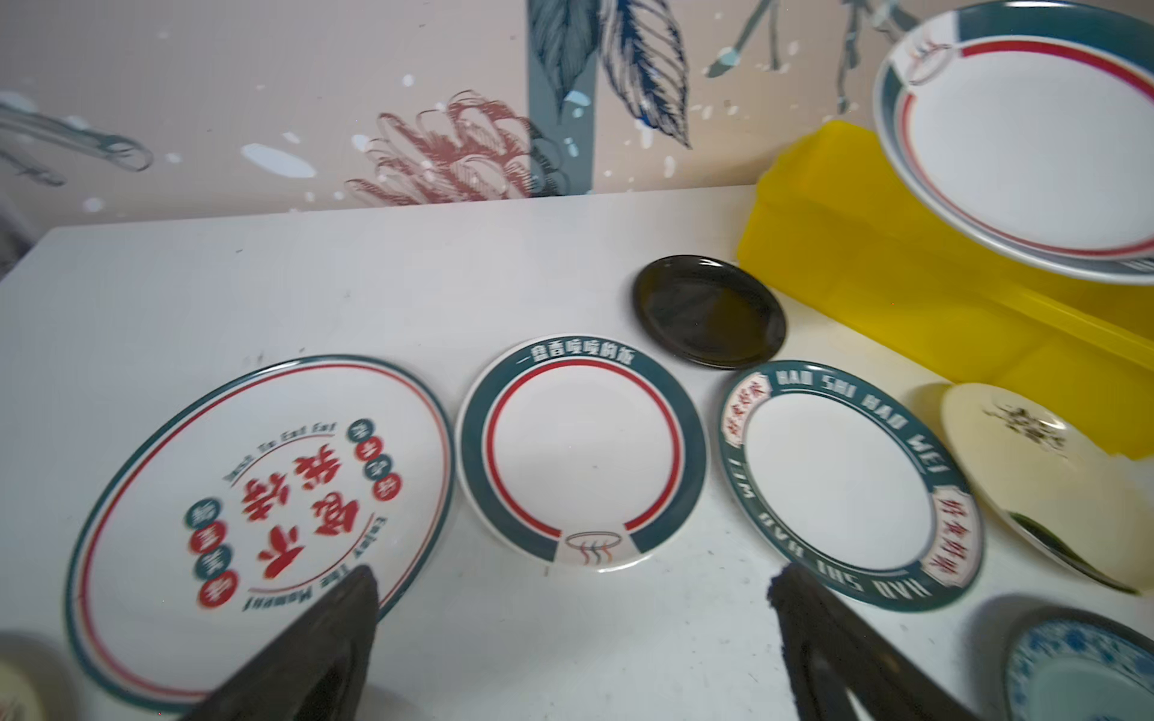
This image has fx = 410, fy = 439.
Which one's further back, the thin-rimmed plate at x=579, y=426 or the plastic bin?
The plastic bin
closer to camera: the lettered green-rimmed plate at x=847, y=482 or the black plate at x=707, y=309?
The lettered green-rimmed plate
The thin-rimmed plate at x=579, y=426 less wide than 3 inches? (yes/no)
No
